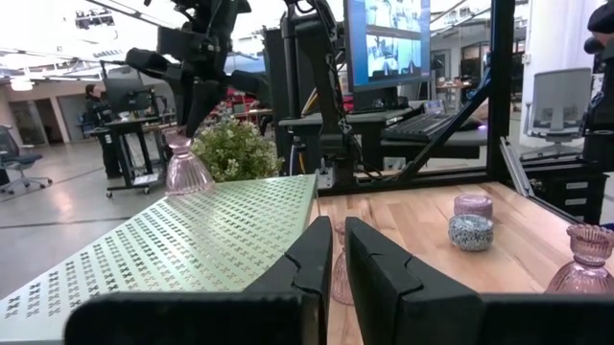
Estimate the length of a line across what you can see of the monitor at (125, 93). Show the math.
Physical size ≈ 43.1 cm
Endpoints: (107, 96), (146, 90)
Size in the image = √((146 − 107)² + (96 − 90)²) = 39 px
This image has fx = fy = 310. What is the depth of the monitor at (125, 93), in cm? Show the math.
Distance from the camera = focal length × physical size / size in the image = 310 × 43.1 / 39 = 342.6 cm
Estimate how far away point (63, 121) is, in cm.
454.3
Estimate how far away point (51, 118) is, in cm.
450.3
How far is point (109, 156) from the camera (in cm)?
363.0
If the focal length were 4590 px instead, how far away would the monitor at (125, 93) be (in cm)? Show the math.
Distance from the camera = focal length × physical size / size in the image = 4590 × 43.1 / 39 = 5072.5 cm
